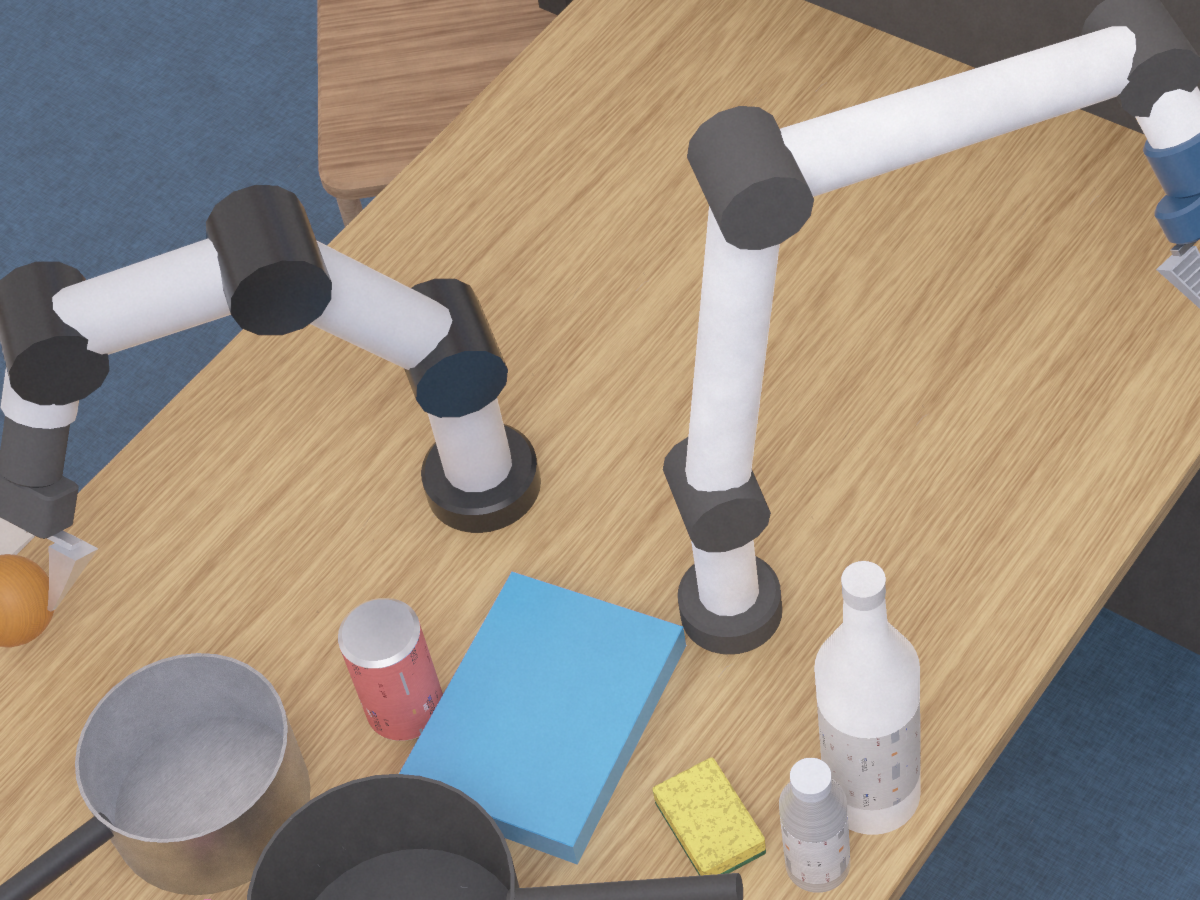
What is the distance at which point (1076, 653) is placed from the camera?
278.7cm

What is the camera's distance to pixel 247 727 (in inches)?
74.17

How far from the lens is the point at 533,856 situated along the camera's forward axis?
5.857 ft

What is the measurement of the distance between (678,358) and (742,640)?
0.329 meters

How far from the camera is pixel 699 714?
1.846m

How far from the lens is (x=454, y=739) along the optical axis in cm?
182.2

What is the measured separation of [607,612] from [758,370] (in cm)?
33.2

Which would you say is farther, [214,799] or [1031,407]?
[1031,407]

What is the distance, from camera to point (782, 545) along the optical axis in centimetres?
193.8

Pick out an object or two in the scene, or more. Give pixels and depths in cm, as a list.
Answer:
- sponge (709,819): 175.8 cm
- pot (181,777): 186.2 cm

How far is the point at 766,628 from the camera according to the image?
1.862 metres

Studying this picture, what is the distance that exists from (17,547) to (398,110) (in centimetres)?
75.0

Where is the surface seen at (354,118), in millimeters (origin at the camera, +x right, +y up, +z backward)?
(-310, 418, -2846)

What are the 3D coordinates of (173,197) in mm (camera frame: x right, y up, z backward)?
(-653, 386, -3454)

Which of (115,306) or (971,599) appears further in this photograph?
(971,599)

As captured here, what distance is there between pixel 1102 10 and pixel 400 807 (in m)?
0.807

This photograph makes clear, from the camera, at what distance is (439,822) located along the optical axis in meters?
1.754

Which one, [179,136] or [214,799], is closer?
[214,799]
